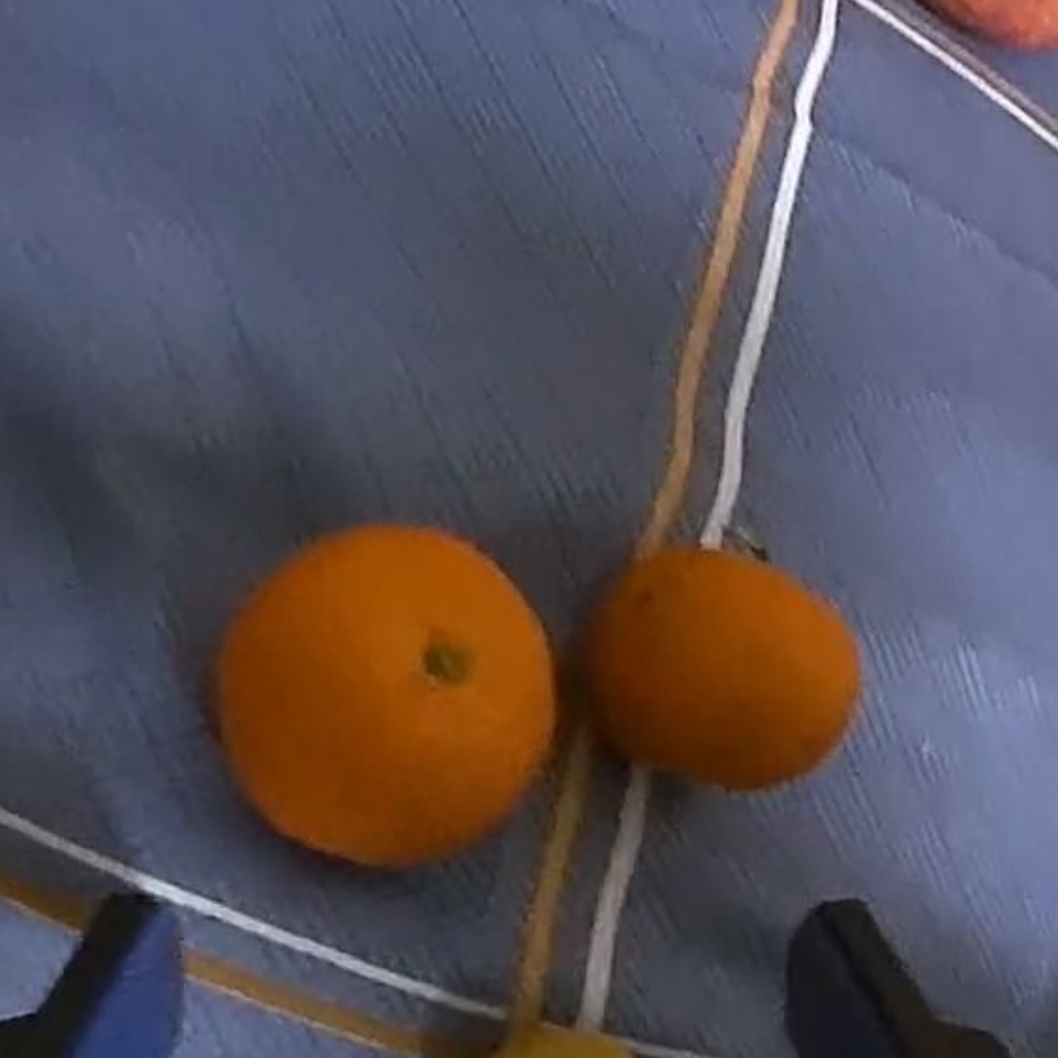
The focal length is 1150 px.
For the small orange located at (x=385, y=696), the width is 0.039 meters.
